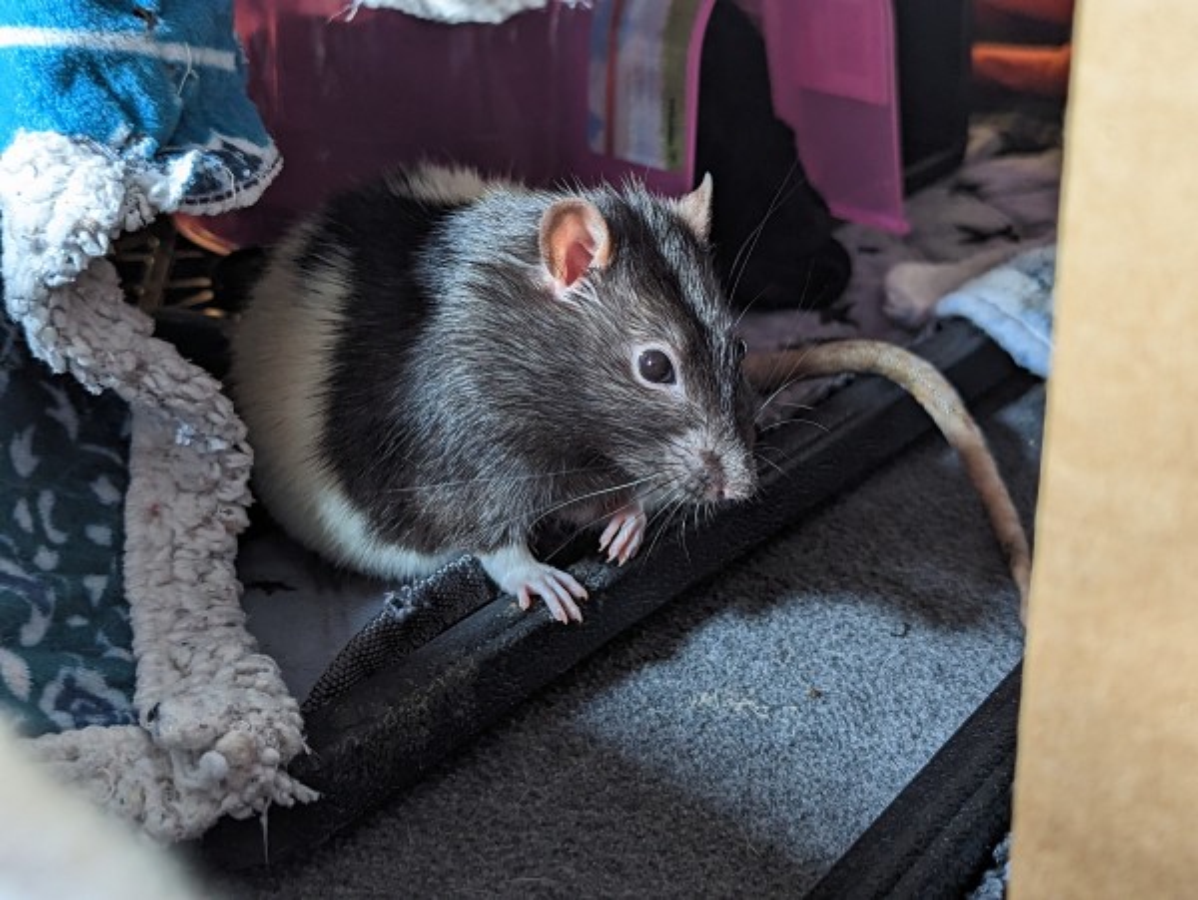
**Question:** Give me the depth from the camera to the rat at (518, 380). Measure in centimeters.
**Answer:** ~41.5 centimeters.

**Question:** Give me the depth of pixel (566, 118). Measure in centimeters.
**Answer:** ~50.2 centimeters.

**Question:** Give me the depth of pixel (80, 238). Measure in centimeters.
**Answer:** ~37.6 centimeters.

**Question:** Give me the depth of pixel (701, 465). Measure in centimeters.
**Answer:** ~41.2 centimeters.

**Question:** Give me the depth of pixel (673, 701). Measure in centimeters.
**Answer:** ~42.7 centimeters.

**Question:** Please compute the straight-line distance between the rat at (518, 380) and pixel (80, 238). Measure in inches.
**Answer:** ~3.4 inches.

